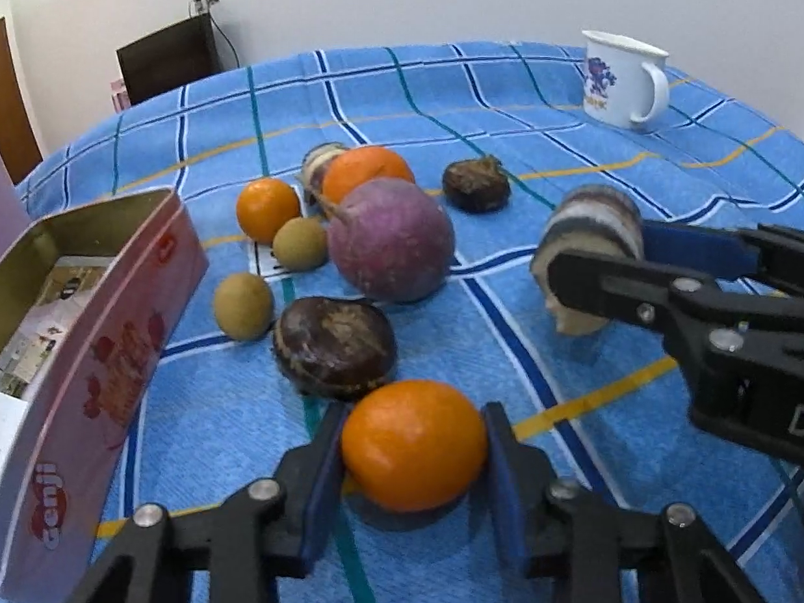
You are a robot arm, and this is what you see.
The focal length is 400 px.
The estimated width of the orange at (416,437) is 37 mm.
In camera coordinates, the small yellow fruit at (243,302) has a depth of 147 mm.
The direct distance between the small yellow fruit at (243,302) and the orange at (416,437) works out to 94 mm.
In camera coordinates, the orange at (416,437) has a depth of 91 mm.
